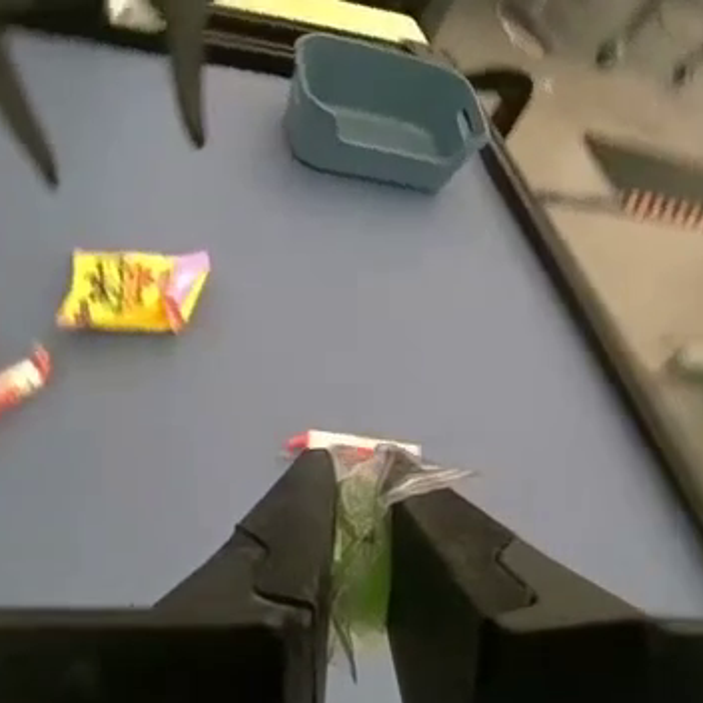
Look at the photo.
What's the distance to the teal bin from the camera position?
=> 564 millimeters
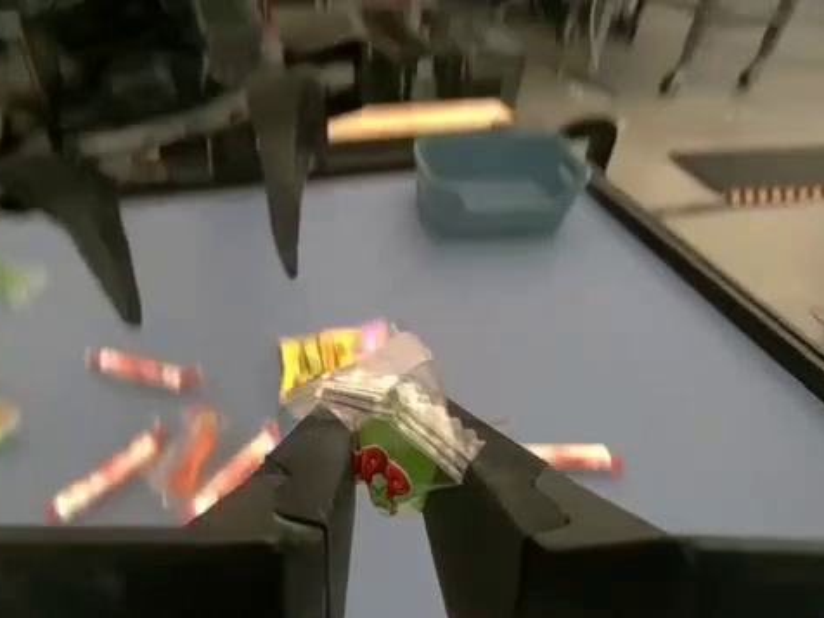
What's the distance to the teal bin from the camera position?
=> 586 millimeters
